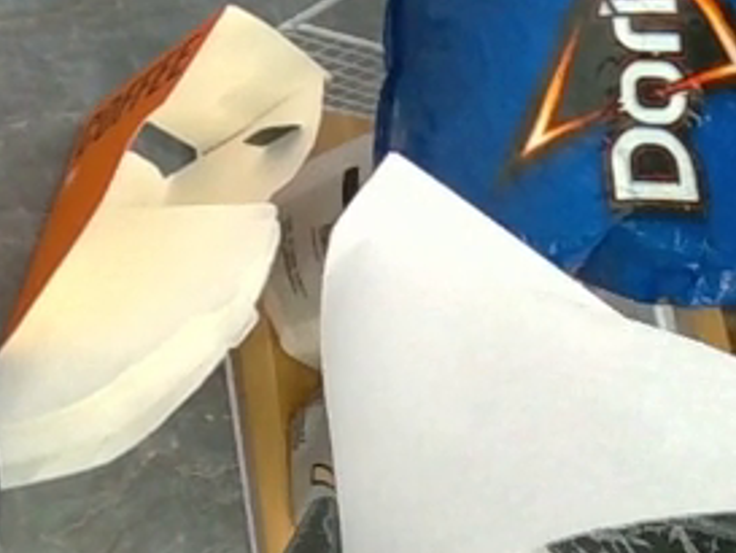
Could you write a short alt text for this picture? An opened orange carton with a pale inside, a plain white sheet-like object and a shiny blue bag seen from above a grey surface.
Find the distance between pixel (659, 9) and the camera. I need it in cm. About 42 cm
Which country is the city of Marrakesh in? Morocco
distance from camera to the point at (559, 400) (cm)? About 13 cm
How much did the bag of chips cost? I can't tell what it cost from the photo.
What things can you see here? Blue Doritos bag, open orange carton, white sheet-like object, white wire grid, grey surface
